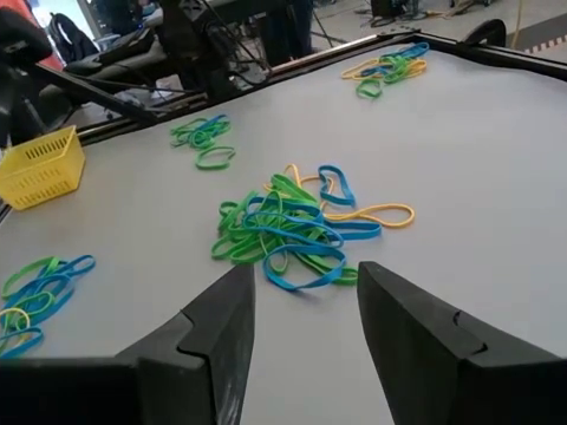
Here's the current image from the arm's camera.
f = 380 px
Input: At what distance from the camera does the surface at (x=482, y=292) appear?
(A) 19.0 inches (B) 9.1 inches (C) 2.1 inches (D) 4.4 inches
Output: B
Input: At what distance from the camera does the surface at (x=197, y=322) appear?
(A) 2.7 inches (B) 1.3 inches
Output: A
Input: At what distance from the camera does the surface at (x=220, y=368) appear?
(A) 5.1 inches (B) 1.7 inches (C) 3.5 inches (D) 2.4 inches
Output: D
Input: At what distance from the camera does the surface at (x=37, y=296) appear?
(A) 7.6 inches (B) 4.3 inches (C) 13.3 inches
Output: C
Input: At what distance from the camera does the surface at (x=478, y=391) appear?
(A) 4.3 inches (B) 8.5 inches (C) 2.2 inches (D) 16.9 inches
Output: C
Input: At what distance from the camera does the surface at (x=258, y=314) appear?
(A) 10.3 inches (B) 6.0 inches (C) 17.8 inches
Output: A
